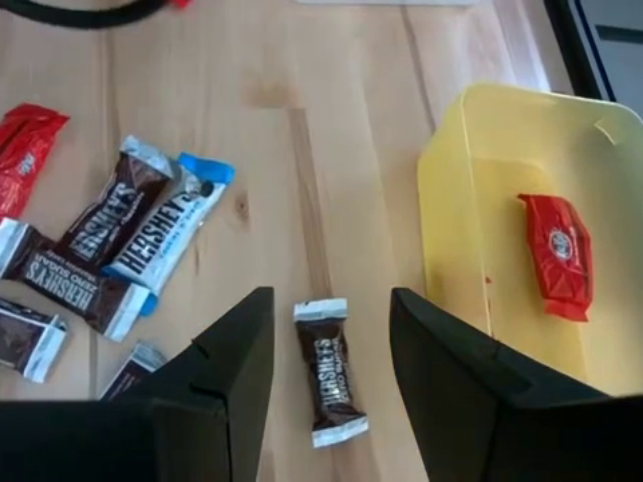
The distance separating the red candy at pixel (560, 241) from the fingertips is 22.7cm.
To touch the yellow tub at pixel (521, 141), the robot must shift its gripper 13.7cm to the right, 1.5cm up and 20.0cm forward.
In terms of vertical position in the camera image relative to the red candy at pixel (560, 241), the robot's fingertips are further down.
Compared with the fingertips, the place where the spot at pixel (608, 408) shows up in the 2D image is lower.
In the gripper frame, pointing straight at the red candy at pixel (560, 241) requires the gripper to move down.
